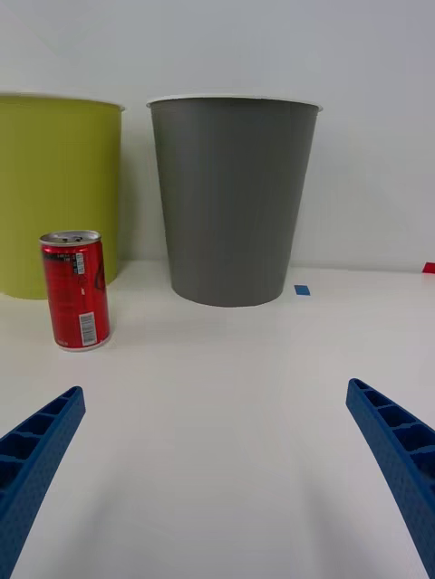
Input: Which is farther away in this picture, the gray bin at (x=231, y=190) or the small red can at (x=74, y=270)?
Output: the gray bin
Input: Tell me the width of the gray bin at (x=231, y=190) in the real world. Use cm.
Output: 16.2 centimeters
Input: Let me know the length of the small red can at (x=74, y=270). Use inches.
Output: 4.4 inches
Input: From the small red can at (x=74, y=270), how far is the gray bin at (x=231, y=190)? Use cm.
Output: 17.8 centimeters
